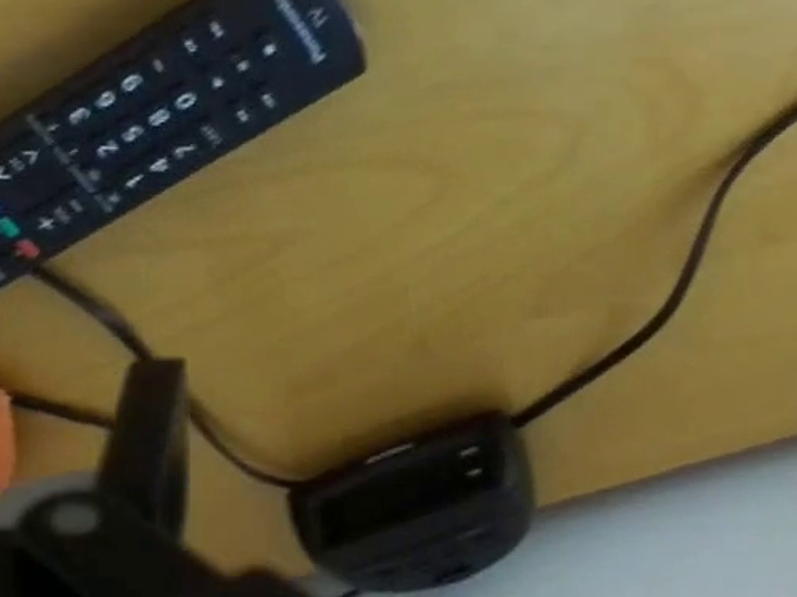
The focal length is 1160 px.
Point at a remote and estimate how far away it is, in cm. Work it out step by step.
Position in the image: (255, 49)
Endpoints: (44, 95), (119, 214)
Span in pixels = √((119 - 44)² + (214 - 95)²) = 141 px
Actual span ≈ 4.7 cm
Distance = focal length · actual span / span in pixels = 1160 · 4.7 / 141 = 38.7 cm
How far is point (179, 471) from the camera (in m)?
0.144
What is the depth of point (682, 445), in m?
0.503
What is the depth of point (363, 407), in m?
0.487
